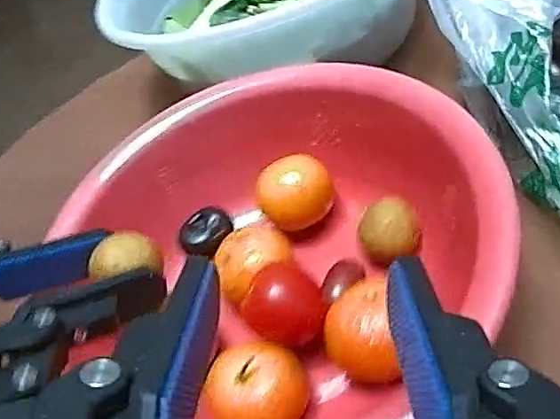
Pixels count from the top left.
After a horizontal flip (left swapped with right), which half of the image would the part of the red bowl at (x=385, y=132) be in, right or left?
a) left
b) right
Answer: a) left
To find the red bowl at (x=385, y=132) in a copy of this photo rotated 180 degrees, should you look on the left or right?
a) left
b) right
Answer: a) left
